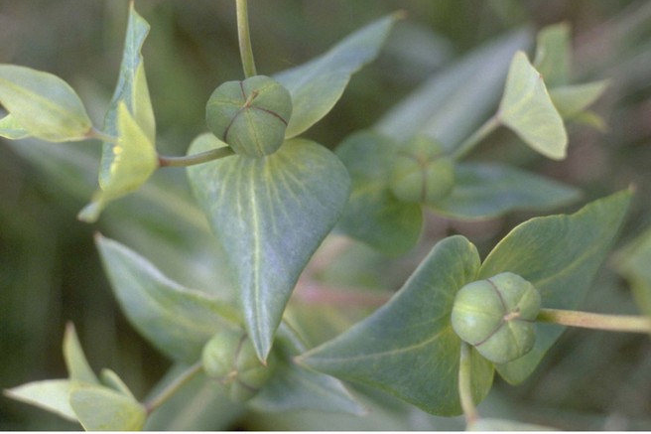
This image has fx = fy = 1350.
[request] I need to know which is nearer the camera, the green leaf at (269, 220) or the spot at (394, 198).
[reply] the green leaf at (269, 220)
[request] camera to the plant stem at (243, 23) distance pls
[reply] 20 centimetres
[request] Judging by depth only, is the young fruit on stalk at (497, 316) nearer to the viewer than the spot at (177, 305)?
[reply] yes
[request] Tell me how far into the scene the spot at (256, 99) sits, measured from the camera.
[reply] 20 centimetres
[request] Depth estimate for the spot at (308, 154), please.
[reply] 22 centimetres
